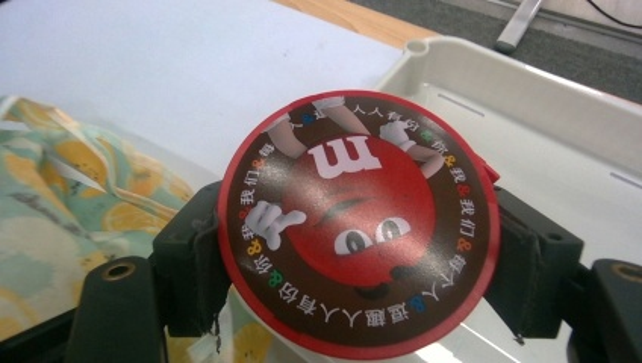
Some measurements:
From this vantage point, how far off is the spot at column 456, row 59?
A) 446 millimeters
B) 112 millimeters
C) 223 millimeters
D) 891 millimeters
C
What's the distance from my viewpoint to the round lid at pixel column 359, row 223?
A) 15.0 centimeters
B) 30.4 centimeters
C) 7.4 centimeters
C
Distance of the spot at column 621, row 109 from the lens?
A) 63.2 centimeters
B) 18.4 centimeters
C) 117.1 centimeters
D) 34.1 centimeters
B
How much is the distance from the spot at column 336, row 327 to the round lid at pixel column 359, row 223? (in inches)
0.9 inches.
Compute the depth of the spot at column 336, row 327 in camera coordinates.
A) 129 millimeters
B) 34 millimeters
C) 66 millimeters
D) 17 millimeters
C
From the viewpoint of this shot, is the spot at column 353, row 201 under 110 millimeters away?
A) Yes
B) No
A
